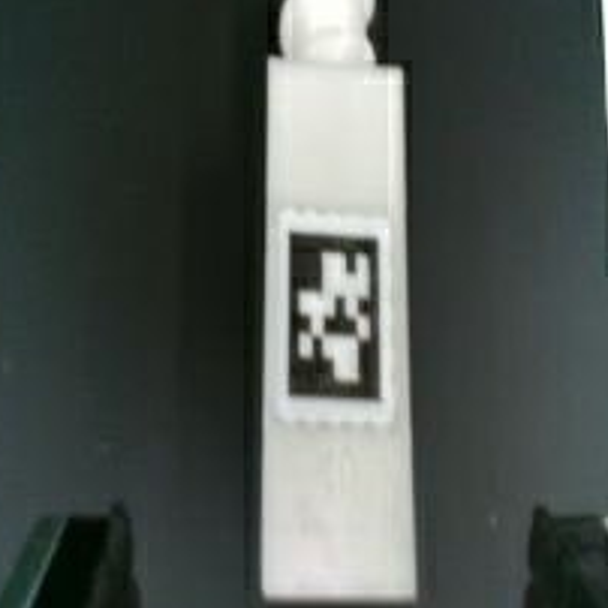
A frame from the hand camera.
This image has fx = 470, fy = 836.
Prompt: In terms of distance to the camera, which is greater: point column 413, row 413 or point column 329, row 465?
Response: point column 413, row 413

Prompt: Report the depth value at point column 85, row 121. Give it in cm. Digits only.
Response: 13.2

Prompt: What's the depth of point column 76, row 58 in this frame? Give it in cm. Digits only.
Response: 13.4

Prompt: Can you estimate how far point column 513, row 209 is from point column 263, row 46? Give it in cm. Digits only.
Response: 7.8

